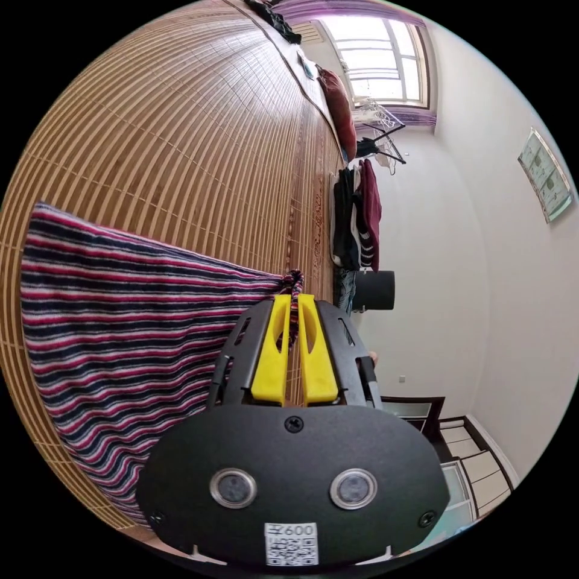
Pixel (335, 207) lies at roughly 574 millimetres from the camera.
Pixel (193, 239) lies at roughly 153 millimetres from the camera.
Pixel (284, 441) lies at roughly 41 millimetres from the camera.
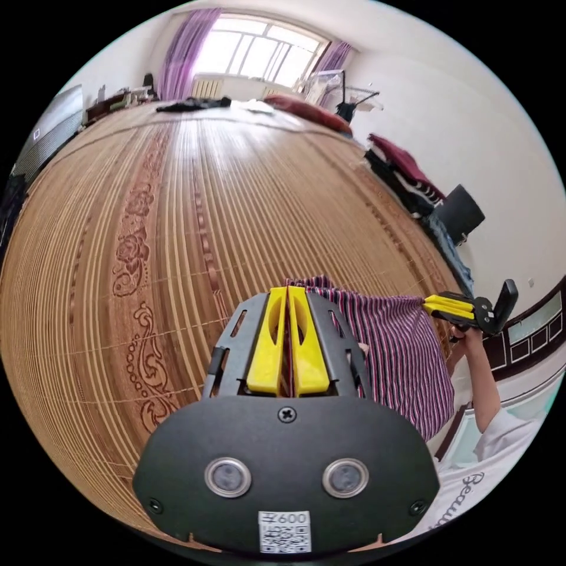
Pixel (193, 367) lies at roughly 150 millimetres from the camera.
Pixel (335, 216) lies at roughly 365 millimetres from the camera.
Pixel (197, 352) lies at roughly 158 millimetres from the camera.
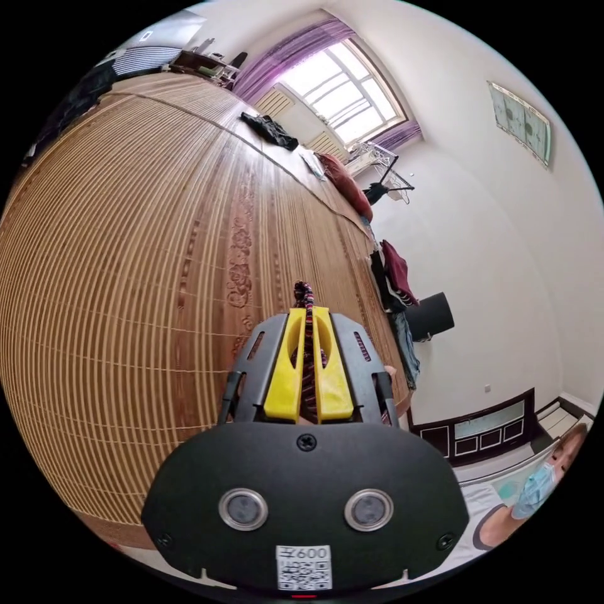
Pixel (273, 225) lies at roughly 527 millimetres from the camera.
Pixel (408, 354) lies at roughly 1087 millimetres from the camera.
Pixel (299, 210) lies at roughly 698 millimetres from the camera.
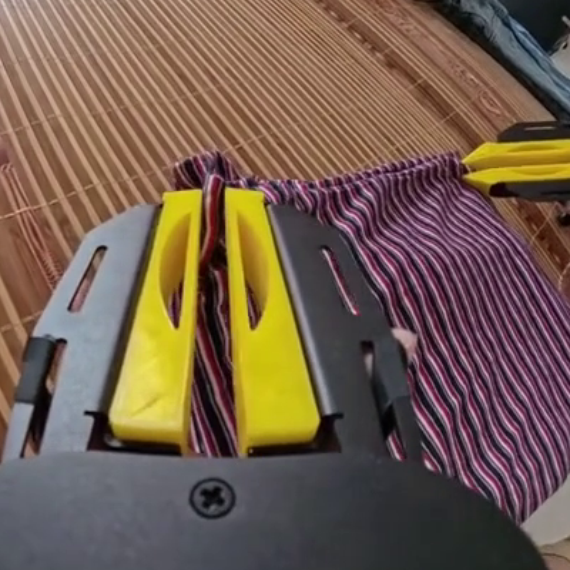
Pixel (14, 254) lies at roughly 194 millimetres from the camera.
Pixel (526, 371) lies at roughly 325 millimetres from the camera.
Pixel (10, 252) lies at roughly 193 millimetres from the camera.
